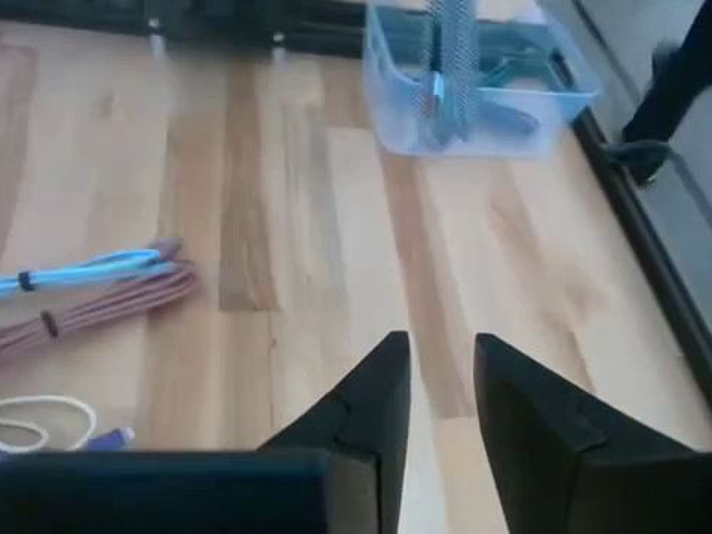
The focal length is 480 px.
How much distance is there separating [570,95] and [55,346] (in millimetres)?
424

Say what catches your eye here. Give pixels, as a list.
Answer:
- clear bin (478, 82)

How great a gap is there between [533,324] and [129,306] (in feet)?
0.921

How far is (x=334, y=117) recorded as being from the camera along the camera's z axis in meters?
0.446

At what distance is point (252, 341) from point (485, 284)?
0.594ft

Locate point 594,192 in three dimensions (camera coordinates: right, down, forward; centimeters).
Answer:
(23.4, -7.4, 45.5)

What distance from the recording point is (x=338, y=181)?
405 mm

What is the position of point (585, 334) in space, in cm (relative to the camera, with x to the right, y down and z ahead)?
(18.0, 5.3, 36.4)

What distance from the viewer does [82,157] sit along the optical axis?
1.227ft

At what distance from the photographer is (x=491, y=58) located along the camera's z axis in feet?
1.707

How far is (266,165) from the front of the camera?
402mm

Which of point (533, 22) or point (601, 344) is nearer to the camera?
point (601, 344)

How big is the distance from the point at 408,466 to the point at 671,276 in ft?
0.933

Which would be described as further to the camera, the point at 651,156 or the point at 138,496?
the point at 651,156

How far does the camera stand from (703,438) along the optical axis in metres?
0.332

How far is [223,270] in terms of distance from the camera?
0.343 metres

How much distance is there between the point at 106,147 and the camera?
15.07 inches

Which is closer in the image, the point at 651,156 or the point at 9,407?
the point at 9,407
